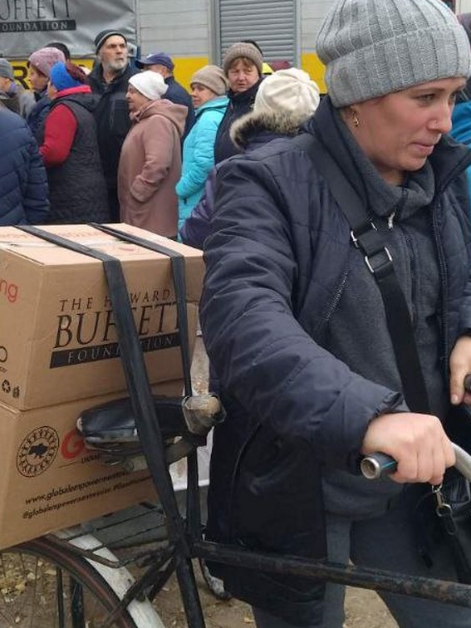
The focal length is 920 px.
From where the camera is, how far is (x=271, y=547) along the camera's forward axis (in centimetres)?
167

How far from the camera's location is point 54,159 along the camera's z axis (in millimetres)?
5079

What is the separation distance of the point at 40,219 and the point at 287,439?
2718 millimetres

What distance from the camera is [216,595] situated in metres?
3.13

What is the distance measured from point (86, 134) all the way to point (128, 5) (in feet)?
11.7

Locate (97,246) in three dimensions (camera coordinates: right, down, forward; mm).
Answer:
(-284, -140, 1871)

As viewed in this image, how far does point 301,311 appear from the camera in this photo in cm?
156

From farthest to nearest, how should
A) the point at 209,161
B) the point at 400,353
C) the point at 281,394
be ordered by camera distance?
the point at 209,161 → the point at 400,353 → the point at 281,394

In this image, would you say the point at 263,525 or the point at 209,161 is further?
the point at 209,161

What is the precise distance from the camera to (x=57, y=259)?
1.71m

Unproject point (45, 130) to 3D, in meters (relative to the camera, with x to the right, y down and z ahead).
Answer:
(-1.08, -1.04, 5.08)

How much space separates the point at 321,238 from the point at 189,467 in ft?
1.63

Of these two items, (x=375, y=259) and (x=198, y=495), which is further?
(x=198, y=495)

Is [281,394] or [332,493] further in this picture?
[332,493]

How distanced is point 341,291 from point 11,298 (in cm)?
62

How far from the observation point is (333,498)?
1655 millimetres

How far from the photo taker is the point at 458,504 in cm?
166

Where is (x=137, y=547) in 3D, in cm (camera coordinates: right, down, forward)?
(-21, 50, 200)

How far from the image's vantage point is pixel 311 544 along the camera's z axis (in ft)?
5.36

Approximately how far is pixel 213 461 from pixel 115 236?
22.7 inches

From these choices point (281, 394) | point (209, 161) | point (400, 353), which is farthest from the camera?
point (209, 161)

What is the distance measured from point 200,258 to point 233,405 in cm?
36

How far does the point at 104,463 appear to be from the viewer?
74.0 inches
